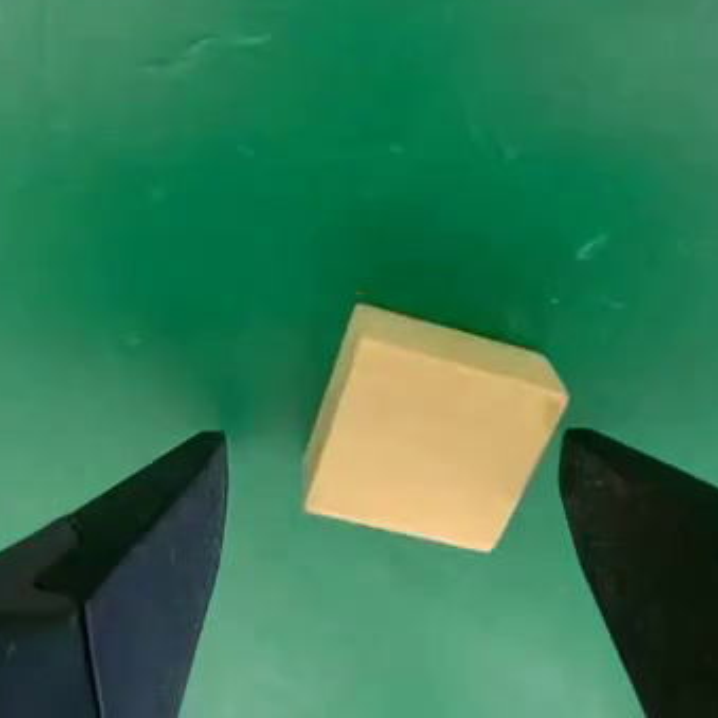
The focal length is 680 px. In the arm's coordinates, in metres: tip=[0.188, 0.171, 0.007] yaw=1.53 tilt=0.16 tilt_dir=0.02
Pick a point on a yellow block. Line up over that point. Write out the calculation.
Yellow block: at (445, 399)
Where the gripper would land: (389, 454)
Offset right in the image ≈ 0.007 m
Offset up in the image ≈ 0.014 m
Image right, in the arm's axes = (cos(yaw), sin(yaw)) = (cos(1.53), sin(1.53)) = (0.041, 0.999)
Image up, in the arm's axes = (-sin(yaw), cos(yaw)) = (-0.999, 0.041)
Move = offset right × image right + offset up × image up = 0.007 × (0.041, 0.999) + 0.014 × (-0.999, 0.041) = (-0.014, 0.008) m
Target = tip + move = (0.188, 0.171) + (-0.014, 0.008) = (0.174, 0.179) m
Length of the move = √((-0.014)² + 0.008²) = 0.016 m
Lined up before moving (within 0.02 m)? 0.016 < 0.02, so yes
